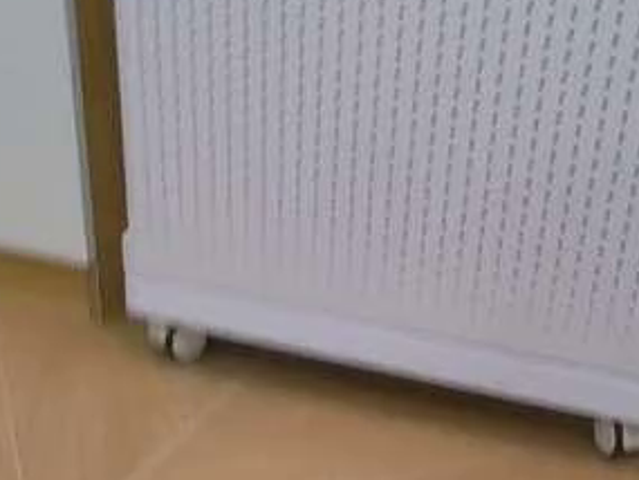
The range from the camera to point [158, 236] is 78.4 centimetres.
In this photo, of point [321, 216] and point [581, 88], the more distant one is point [321, 216].
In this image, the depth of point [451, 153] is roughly 64.9 centimetres.
